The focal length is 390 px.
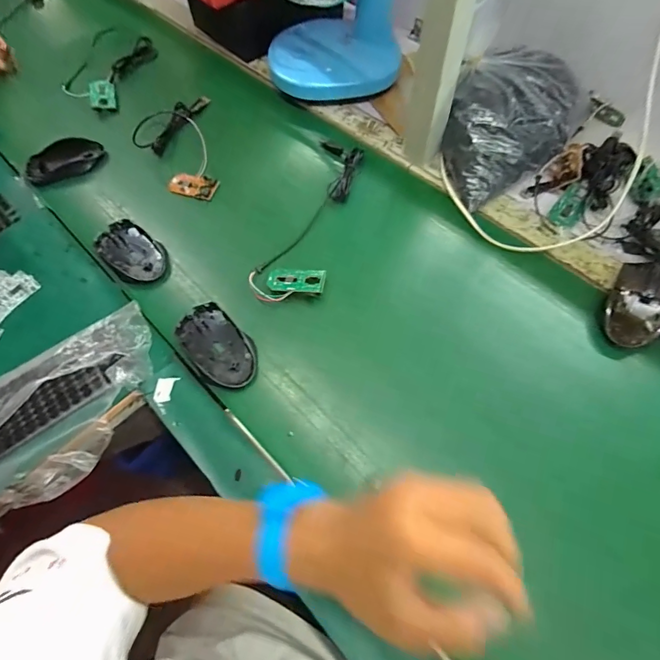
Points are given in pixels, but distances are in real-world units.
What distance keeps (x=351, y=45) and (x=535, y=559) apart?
2.687 feet

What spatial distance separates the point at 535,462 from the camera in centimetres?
58.1

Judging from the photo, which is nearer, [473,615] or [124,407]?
[473,615]

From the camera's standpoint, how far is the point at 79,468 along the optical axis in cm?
39.6

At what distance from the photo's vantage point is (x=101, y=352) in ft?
1.408

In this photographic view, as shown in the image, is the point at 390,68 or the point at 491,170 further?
the point at 390,68

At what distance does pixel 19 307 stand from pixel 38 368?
0.108 m

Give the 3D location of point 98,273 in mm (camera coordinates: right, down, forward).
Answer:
(-295, -72, 496)

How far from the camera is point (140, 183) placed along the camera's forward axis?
1.969 ft

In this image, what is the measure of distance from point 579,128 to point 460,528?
23.53 inches

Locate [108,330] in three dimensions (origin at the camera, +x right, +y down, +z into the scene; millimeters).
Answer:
(-254, 0, 446)

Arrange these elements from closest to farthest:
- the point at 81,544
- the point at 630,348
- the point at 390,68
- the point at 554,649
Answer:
1. the point at 81,544
2. the point at 630,348
3. the point at 554,649
4. the point at 390,68

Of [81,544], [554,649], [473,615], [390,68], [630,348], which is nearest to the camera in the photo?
[473,615]

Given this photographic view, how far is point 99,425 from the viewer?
0.408m

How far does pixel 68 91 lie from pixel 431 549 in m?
0.887

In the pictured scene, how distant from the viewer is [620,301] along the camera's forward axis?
0.419 metres

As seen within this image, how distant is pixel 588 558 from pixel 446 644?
401 millimetres

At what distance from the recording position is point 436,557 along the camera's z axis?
0.205 metres

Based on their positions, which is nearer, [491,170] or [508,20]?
[491,170]

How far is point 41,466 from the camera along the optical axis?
38.9cm

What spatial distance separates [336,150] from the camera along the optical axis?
0.583 m

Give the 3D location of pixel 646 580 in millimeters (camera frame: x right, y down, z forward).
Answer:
(333, 263, 409)

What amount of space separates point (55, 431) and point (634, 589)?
63.3cm
